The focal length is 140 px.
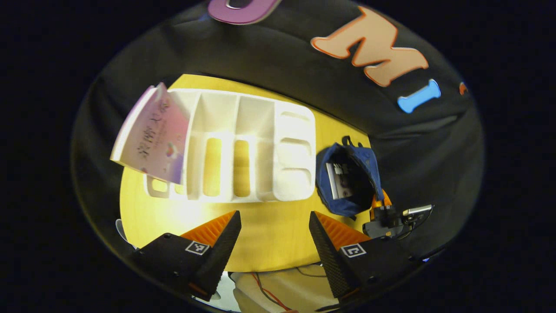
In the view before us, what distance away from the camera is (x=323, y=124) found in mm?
603

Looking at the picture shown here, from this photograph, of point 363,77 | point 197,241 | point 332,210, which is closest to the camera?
point 197,241

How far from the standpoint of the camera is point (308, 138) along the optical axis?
1.036 ft

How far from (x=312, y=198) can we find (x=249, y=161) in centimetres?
25.9

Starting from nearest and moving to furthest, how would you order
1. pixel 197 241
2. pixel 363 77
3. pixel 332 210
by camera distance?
1. pixel 197 241
2. pixel 363 77
3. pixel 332 210

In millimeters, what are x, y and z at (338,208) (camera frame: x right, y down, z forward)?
(232, 222, 473)

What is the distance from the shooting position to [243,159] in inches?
16.17

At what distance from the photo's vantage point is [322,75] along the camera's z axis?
32.9cm

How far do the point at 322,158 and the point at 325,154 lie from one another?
2.0cm

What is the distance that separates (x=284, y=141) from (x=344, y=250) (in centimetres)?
26.4

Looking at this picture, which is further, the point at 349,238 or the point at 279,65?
the point at 279,65

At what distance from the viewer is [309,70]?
1.046 feet

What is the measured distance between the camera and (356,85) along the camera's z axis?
1.092 ft

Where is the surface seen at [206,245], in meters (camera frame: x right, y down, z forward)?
(-0.052, 0.072, 0.072)

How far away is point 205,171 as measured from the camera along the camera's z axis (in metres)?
0.358

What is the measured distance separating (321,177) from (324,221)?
0.371m

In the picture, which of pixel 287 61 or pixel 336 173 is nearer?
pixel 287 61

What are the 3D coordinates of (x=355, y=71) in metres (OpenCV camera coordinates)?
(0.220, -0.280, 0.279)

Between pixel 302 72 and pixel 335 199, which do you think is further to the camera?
pixel 335 199

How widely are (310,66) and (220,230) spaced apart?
442 millimetres

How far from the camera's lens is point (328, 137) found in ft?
1.966

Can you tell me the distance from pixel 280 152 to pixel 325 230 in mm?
211

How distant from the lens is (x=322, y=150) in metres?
0.542
